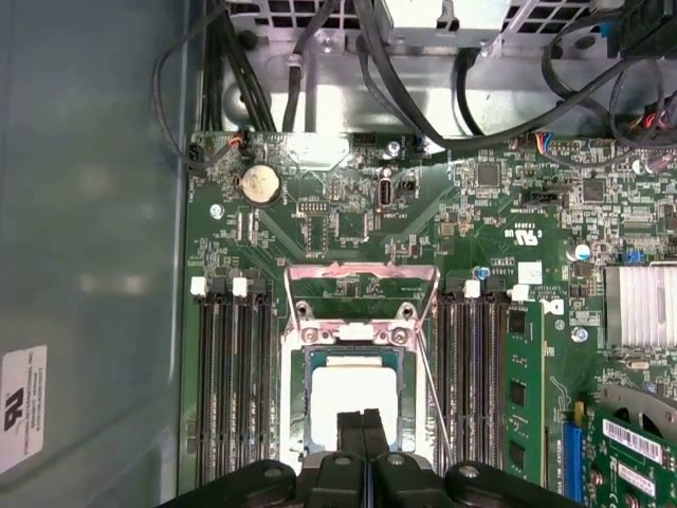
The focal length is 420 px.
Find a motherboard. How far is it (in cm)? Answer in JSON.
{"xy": [480, 296], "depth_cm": 21.6}
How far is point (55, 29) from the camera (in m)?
0.122
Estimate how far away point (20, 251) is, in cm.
10.9
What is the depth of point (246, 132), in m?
0.213
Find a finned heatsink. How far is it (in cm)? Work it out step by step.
Position in the image: (640, 291)
Edges: (641, 267), (641, 346)
Span in pixels = 346 - 267 = 79 px
Physical span: about 4.1 cm
Depth = focal length * physical span / span in pixels = 420 * 4.1 / 79 = 21.8 cm
